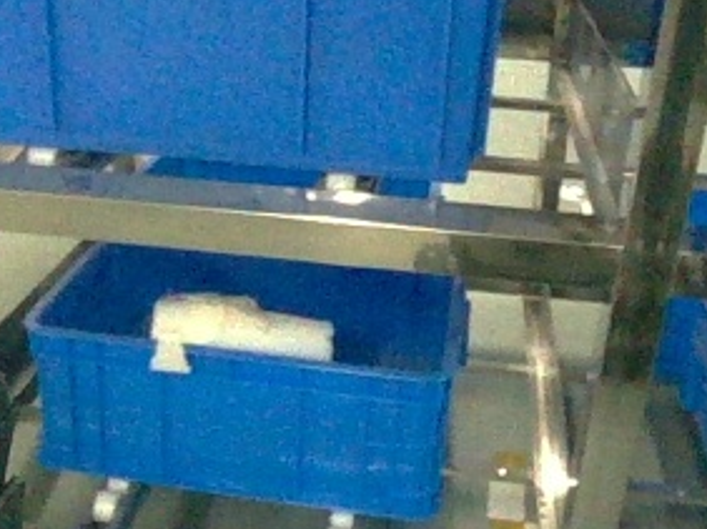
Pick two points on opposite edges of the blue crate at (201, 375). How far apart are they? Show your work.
Real span ~ 40.0 cm
Opposite edges: (37, 360), (446, 399)
Apparent span = sqrt((446 - 37)**2 + (399 - 360)**2) = 411 px
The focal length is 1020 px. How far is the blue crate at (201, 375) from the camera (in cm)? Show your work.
Distance from the camera = focal length * real span / apparent span = 1020 * 40.0 / 411 = 99.3 cm
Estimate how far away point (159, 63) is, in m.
0.730
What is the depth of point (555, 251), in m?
0.682
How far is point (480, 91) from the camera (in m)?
0.742
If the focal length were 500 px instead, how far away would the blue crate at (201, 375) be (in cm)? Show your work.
Distance from the camera = focal length * real span / apparent span = 500 * 40.0 / 411 = 48.7 cm
